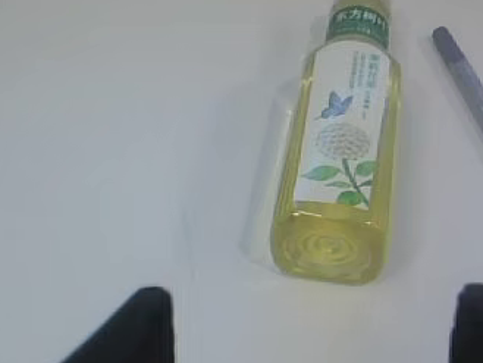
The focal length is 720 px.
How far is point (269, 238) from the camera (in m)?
0.408
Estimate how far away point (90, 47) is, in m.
0.495
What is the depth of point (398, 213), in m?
0.423
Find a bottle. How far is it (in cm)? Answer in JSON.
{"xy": [335, 191], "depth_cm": 35.6}
